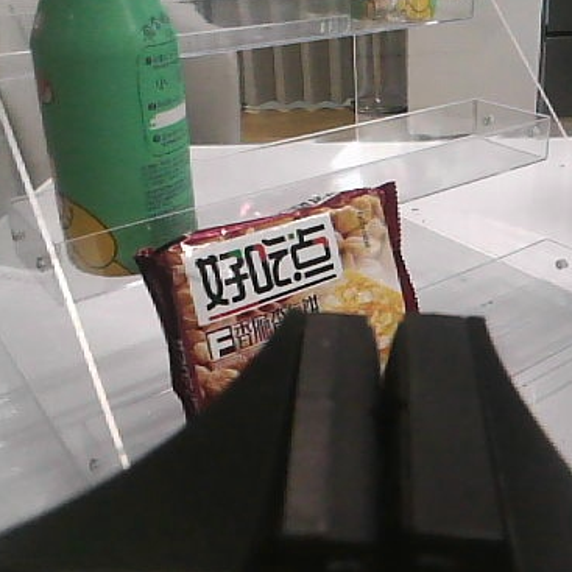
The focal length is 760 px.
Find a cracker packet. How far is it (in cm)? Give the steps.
Pixel: (289, 300)
Edge pixels: (163, 332), (405, 264)
Apparent size = √((405 − 163)² + (332 − 264)²) = 251 px
True size ≈ 13.3 cm
Distance = focal length × true size / apparent size = 760 × 13.3 / 251 = 40.3 cm
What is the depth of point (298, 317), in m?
0.110
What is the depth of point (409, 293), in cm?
42.0
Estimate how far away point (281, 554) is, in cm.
7.0
